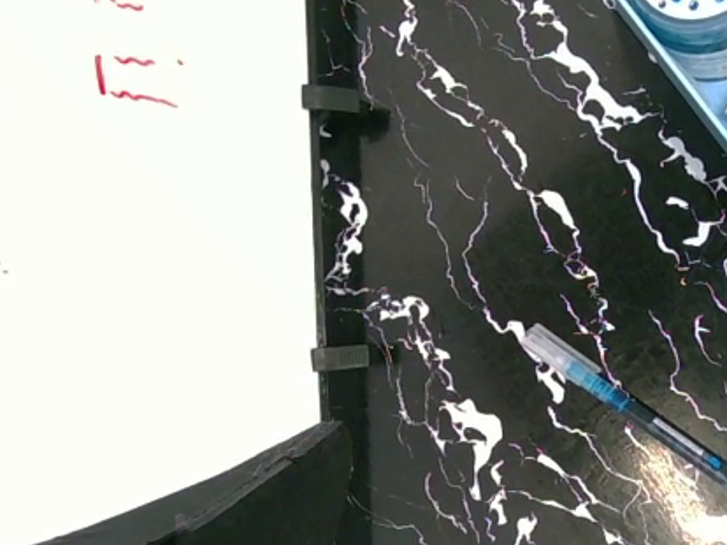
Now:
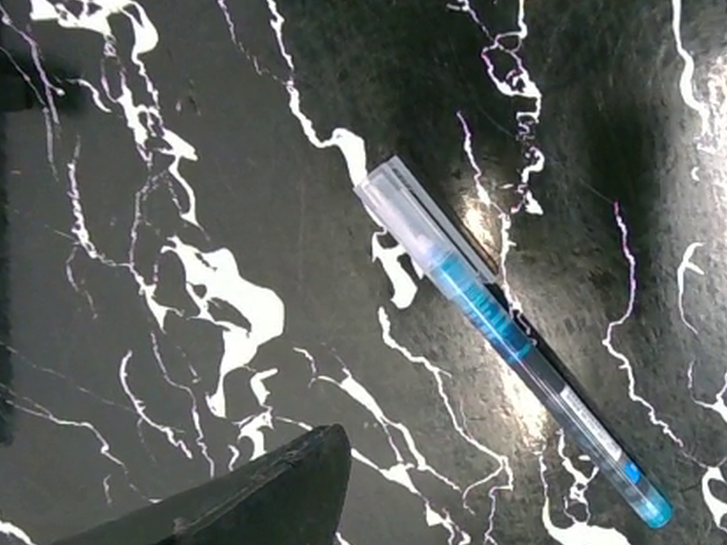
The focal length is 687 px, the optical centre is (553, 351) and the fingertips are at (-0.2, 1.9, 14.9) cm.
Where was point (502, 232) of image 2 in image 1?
[598, 344]
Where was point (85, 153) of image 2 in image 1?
[403, 372]
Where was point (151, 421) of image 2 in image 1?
[443, 513]
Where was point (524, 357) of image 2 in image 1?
[626, 406]
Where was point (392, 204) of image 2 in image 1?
[540, 347]
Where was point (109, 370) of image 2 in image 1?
[420, 487]
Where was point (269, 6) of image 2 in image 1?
[471, 279]
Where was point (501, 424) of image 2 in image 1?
[631, 457]
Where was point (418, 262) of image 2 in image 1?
[560, 373]
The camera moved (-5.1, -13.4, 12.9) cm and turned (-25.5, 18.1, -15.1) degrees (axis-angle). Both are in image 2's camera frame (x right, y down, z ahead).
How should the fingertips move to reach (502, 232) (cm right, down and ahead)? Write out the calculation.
In image 1: (598, 344)
Lens distortion: small
With the camera's turn undone = (598, 344) rotated by (25.5, -18.1, 15.1) degrees = (414, -7)
Parallax in y = -7 - 232 = -239 px
Pixels from centre = -7 - 351 = -358 px
Depth = (focal length · move down - pixels from centre · move ahead) / parallax = (687 · (-13.4) - (-358) · 12.9) / (-239) = (-9205.8 - (-4618.2)) / (-239) = -4587.6 / (-239) = 19.2 cm
Right of the camera = (x - centre x) · depth / focal length = (502 - 553) · 19.2 / 687 = -1.4 cm
Down from the camera = (y - centre y) · depth / focal length = (232 - 351) · 19.2 / 687 = -3.3 cm
From the fingertips = (right, down, depth) - fingertips = (-1.4, -3.3, 19.2) - (-0.2, 1.9, 14.9) = (-1.2, -5.2, 4.3) cm
Between the fingers? no
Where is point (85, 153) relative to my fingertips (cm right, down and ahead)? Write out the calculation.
In image 1: (403, 372)
Lens distortion: small
With the camera's turn undone = (403, 372) rotated by (25.5, -18.1, 15.1) degrees = (162, -59)
Parallax in y = -59 - 153 = -212 px
Pixels from centre = -59 - 351 = -410 px
Depth = (focal length · move down - pixels from centre · move ahead) / parallax = (687 · (-13.4) - (-410) · 12.9) / (-212) = (-9205.8 - (-5289)) / (-212) = -3916.8 / (-212) = 18.5 cm
Right of the camera ≈ -12.8 cm
Down from the camera ≈ -5.4 cm
From the fingertips = (right, down, depth) - fingertips = (-12.8, -5.4, 18.5) - (-0.2, 1.9, 14.9) = (-12.6, -7.3, 3.6) cm
Between the fingers? no
